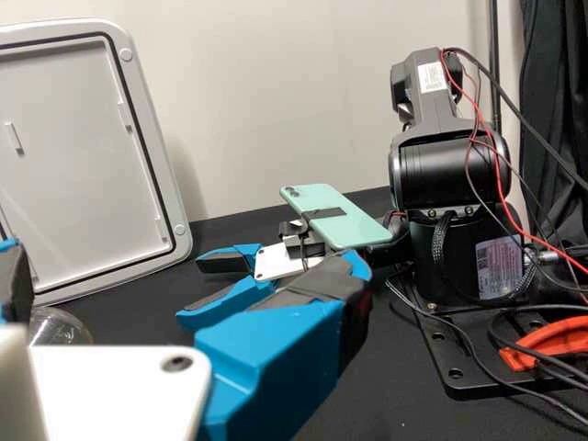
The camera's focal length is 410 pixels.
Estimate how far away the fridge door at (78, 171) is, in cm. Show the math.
True span: about 35.2 cm
Opposite edges: (33, 22), (114, 285)
Span in the image = sqrt((114 - 33)^2 + (285 - 22)^2) = 275 px
Depth = focal length * true span / span in the image = 410 * 35.2 / 275 = 52.5 cm
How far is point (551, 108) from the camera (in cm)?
60.1
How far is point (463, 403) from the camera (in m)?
0.29
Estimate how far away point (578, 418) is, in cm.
25.6
